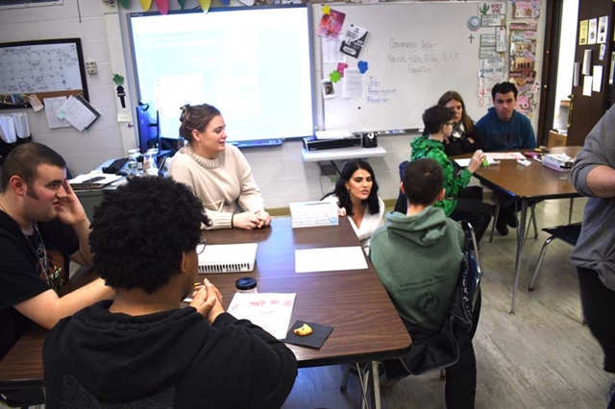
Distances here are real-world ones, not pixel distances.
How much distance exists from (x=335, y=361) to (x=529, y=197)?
1734mm

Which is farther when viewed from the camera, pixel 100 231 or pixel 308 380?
pixel 308 380

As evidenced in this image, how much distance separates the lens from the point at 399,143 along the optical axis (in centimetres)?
462

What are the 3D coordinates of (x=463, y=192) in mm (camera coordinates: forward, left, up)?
(3752, -1222, 94)

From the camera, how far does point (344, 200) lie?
2553 mm

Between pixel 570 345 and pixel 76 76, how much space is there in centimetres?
426

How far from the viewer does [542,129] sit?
4.82m

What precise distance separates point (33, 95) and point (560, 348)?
14.7ft

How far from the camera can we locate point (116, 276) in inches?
35.8

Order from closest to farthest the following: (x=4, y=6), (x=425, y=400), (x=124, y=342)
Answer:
(x=124, y=342) → (x=425, y=400) → (x=4, y=6)

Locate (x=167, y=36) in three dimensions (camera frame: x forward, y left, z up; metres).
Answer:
(4.17, 1.22, 1.46)

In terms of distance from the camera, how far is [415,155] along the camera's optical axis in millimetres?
3004

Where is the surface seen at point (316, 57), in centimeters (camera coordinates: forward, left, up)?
(432, -8, 133)

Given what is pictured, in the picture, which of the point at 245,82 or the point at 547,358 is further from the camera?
the point at 245,82

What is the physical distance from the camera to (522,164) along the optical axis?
3.18 m

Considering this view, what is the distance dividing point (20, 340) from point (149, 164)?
2.12 metres

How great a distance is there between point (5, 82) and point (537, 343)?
4.59 metres

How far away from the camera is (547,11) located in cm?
441

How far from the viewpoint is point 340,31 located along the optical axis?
4230 millimetres

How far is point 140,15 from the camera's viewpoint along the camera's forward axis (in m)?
4.09

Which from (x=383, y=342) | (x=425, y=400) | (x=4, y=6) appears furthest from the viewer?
(x=4, y=6)

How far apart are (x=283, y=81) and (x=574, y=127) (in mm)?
3132

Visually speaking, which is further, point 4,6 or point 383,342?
point 4,6
